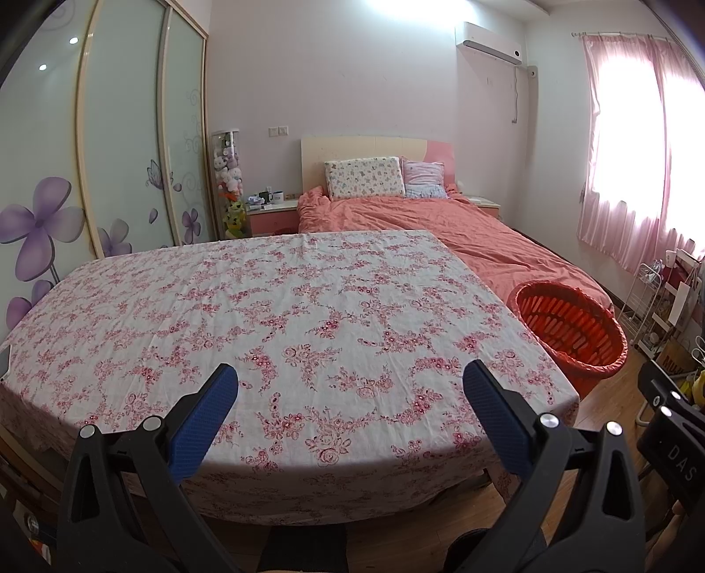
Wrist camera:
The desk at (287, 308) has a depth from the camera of 0.40 m.
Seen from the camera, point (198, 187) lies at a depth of 1.93 m.
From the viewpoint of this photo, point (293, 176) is 2.32 m away.
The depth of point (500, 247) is 1.35 m.
